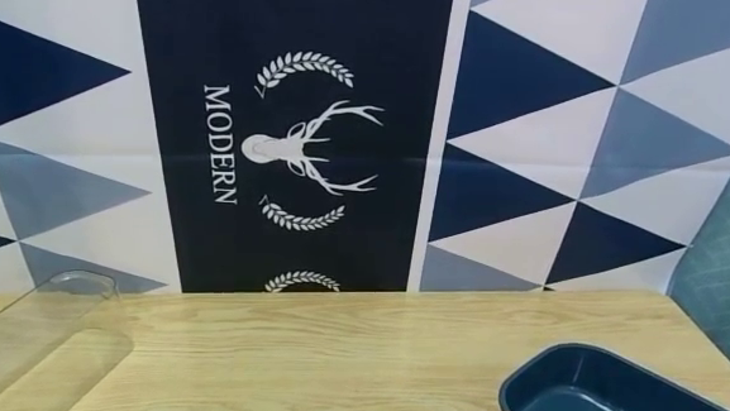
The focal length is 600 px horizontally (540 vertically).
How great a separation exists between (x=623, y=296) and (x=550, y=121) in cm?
31.1

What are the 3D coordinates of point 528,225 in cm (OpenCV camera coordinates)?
(20.1, 2.9, 75.1)

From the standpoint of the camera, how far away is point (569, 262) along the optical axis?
2.599ft

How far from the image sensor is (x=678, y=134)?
2.277ft

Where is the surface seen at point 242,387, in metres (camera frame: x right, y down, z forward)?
(-0.133, 0.218, 0.624)

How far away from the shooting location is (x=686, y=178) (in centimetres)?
72.3

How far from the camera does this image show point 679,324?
2.533 ft

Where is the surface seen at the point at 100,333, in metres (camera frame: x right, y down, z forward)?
(-0.319, 0.171, 0.693)

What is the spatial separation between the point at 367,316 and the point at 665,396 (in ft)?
1.12

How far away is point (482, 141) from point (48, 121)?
471 mm

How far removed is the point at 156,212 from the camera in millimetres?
710

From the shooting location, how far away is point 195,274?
30.13 inches

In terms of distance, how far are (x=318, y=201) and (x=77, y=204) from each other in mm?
281

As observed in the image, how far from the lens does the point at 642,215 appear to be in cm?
75.2

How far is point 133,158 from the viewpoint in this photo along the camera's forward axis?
2.193 feet

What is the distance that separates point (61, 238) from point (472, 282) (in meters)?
0.53

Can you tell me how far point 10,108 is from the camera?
2.050 feet

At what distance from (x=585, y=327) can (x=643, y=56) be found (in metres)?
0.35
